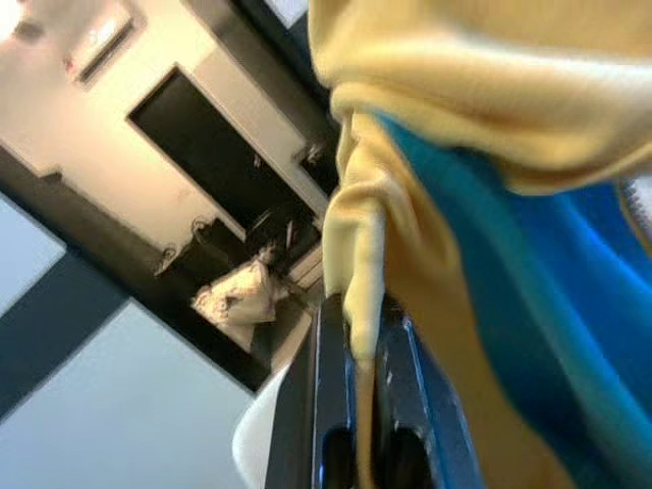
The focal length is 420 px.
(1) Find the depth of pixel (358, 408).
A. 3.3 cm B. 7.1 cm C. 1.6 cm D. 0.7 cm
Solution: B.
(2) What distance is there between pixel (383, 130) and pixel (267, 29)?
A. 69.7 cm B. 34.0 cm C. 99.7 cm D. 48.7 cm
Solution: C.
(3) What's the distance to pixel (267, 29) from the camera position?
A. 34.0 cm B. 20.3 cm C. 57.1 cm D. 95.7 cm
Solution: D.
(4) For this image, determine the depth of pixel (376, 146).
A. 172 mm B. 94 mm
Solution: B.
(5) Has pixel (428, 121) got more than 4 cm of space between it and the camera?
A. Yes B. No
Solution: A.
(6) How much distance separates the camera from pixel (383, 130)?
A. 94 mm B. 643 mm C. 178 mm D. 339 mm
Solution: A.
